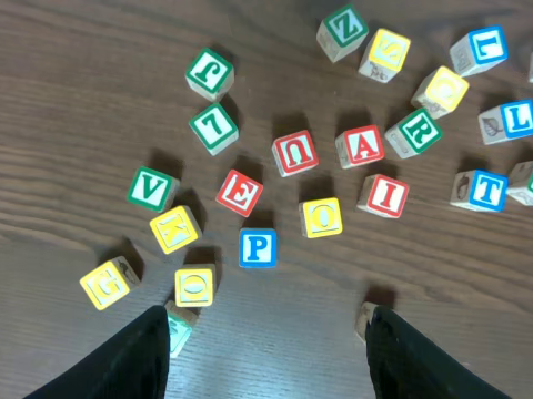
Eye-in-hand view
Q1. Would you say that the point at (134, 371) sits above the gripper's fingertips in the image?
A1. no

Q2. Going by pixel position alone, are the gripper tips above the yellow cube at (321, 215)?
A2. no

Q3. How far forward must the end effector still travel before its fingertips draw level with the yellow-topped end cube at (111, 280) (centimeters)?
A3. 15.8 centimeters

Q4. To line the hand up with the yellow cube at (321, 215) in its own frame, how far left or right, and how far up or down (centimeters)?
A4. 4.6 centimeters right, then 7.0 centimeters down

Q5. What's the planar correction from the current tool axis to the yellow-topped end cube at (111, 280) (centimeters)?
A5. 12.2 centimeters left, then 11.2 centimeters down

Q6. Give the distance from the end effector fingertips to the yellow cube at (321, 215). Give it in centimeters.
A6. 20.7 centimeters

